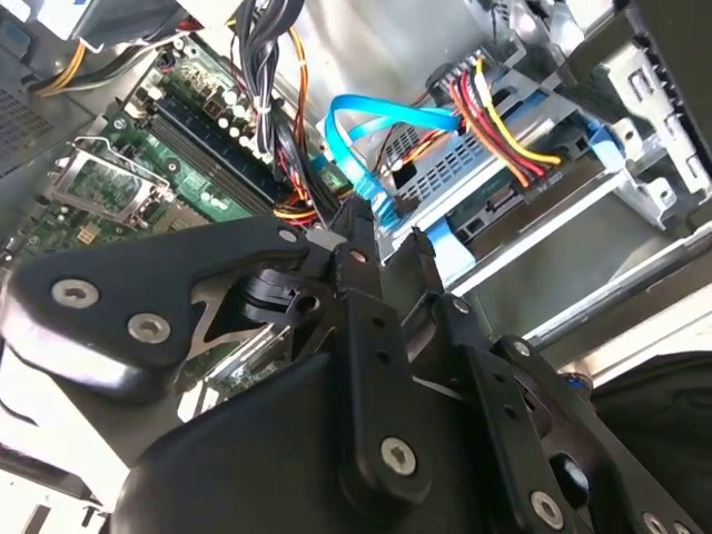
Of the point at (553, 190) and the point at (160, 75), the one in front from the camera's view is the point at (553, 190).
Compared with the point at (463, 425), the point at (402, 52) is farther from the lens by 8.5 inches.
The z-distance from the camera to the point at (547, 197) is 7.7 inches.
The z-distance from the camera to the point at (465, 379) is 3.6 inches.
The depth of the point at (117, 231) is 13.8 inches.
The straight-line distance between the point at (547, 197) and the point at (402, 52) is 6.5 inches.
